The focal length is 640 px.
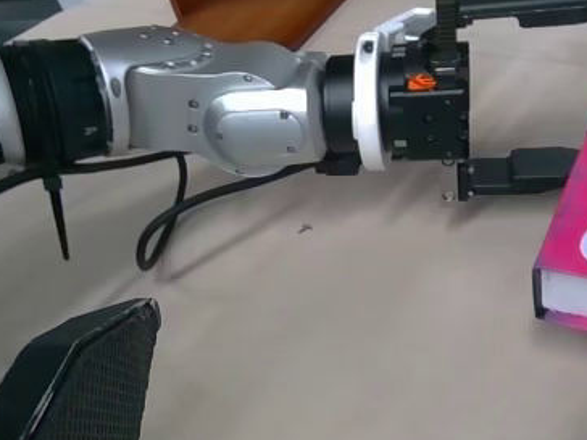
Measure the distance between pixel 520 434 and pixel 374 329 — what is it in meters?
0.083

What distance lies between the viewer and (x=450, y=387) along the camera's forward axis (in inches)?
10.47

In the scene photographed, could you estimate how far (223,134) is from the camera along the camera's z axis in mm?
300

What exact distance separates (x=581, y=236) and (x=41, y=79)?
0.236 m

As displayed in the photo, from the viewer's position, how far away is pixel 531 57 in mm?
435

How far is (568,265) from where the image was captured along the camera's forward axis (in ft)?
0.757

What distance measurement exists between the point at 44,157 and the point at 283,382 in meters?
0.152

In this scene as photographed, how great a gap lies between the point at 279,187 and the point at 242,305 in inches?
3.69

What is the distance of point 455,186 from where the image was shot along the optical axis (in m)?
0.317

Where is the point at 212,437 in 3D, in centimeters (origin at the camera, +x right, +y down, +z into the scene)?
(-3.7, 9.9, 28.1)

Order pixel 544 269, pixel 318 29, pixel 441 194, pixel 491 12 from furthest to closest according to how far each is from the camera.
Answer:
pixel 318 29
pixel 441 194
pixel 491 12
pixel 544 269

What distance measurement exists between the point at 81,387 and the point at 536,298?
0.713 feet

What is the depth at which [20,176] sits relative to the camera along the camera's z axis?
298 mm

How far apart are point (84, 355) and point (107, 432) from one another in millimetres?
11

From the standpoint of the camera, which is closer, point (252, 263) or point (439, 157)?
point (439, 157)

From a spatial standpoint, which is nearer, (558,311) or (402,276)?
(558,311)

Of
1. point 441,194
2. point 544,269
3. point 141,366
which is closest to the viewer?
point 141,366

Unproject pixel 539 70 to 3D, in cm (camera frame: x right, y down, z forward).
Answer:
(16.5, -10.0, 42.0)

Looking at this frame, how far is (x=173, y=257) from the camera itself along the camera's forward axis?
1.243 ft

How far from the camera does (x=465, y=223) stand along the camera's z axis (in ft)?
1.093

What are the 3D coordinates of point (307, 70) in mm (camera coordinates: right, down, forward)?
(7, -69, 297)

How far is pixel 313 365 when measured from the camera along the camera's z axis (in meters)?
0.294
